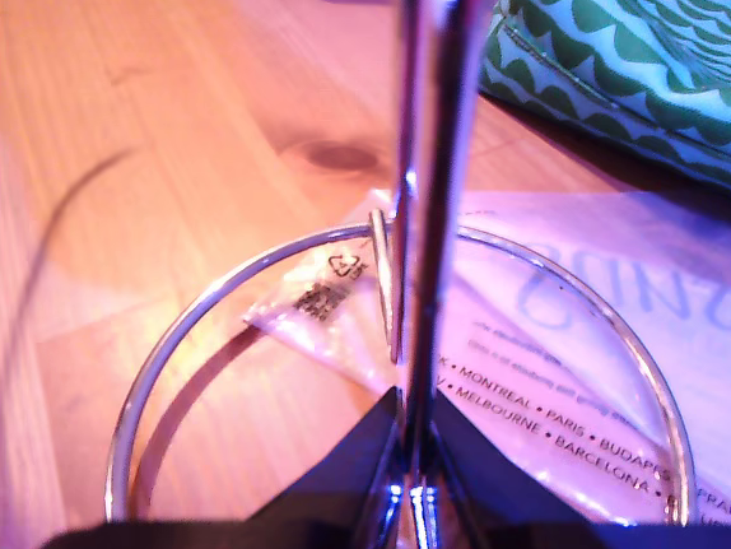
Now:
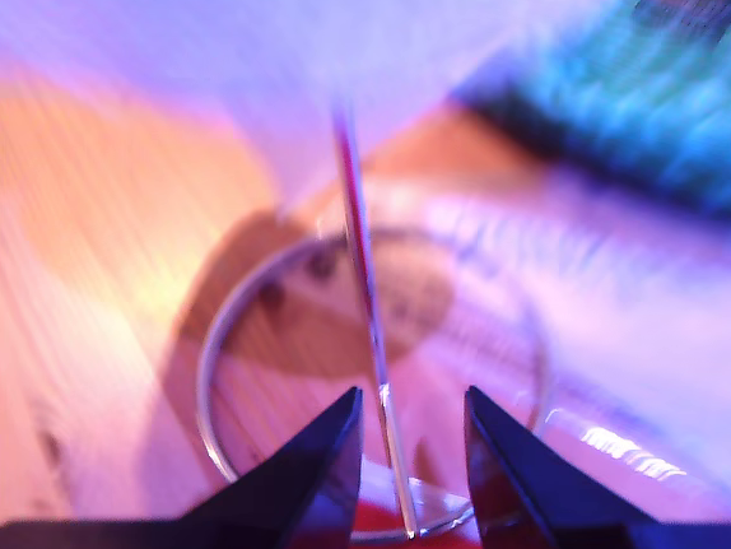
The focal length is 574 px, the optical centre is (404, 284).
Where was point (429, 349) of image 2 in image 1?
hidden
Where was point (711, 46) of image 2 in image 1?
out of view
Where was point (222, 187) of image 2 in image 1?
[201, 179]
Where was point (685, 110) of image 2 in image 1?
out of view
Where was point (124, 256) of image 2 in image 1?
[51, 251]
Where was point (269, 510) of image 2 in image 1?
on the gripper
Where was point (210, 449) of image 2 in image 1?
hidden
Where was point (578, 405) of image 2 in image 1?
hidden
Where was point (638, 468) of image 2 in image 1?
out of view
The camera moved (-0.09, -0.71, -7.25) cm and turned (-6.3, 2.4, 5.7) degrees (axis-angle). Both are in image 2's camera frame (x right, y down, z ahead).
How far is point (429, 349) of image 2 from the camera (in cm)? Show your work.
In image 1: hidden, so can't triangulate
Depth ≈ 22.6 cm
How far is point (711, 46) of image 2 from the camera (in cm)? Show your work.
In image 1: out of view, so can't triangulate
Depth ≈ 29.6 cm
